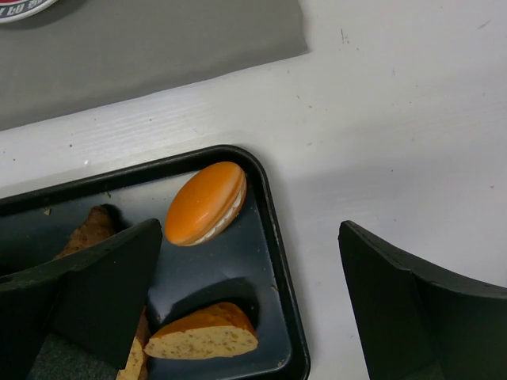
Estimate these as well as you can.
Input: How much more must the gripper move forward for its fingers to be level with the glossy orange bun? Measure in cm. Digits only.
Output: 6.5
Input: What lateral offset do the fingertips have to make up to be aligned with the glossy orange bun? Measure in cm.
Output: 3.5 to the left
